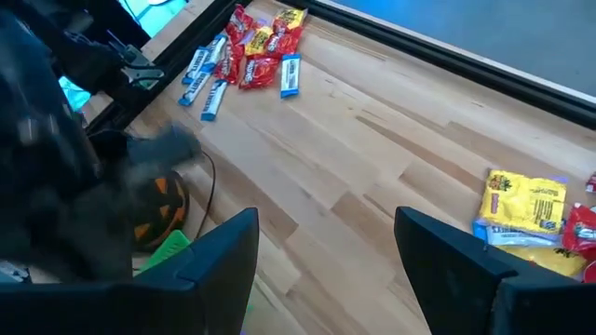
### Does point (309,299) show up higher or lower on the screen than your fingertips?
Lower.

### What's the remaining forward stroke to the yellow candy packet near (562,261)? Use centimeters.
15.9 centimeters.

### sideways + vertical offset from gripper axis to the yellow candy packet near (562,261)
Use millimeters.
Right 255 millimeters, then down 142 millimeters.

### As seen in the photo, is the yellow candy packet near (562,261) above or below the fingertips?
Below.

